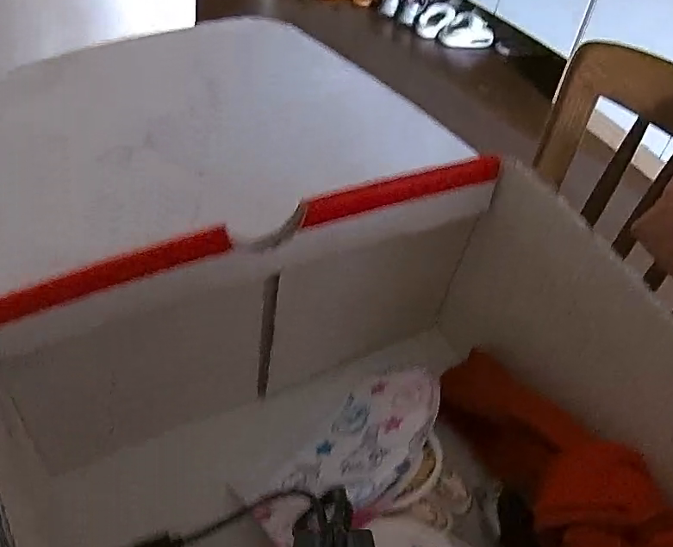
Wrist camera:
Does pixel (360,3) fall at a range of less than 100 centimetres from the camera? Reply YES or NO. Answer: NO
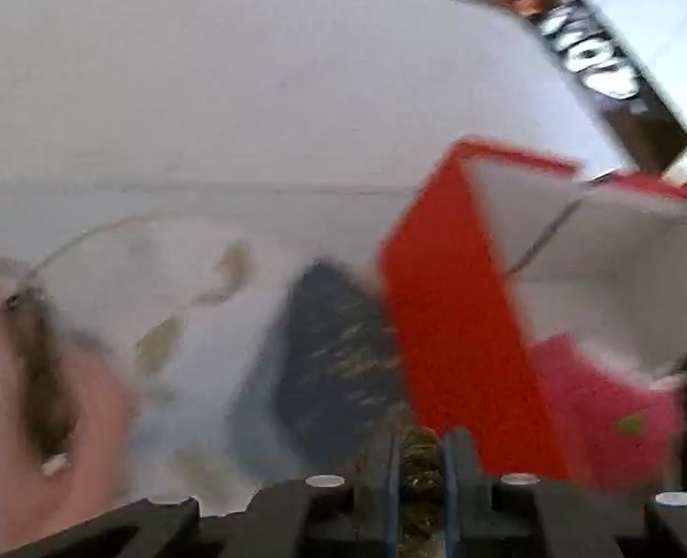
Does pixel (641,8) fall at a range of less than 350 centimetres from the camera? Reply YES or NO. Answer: YES
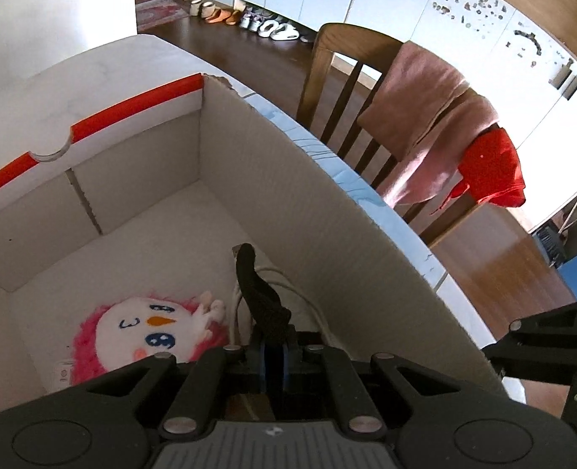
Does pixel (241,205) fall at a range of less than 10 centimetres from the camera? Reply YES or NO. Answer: NO
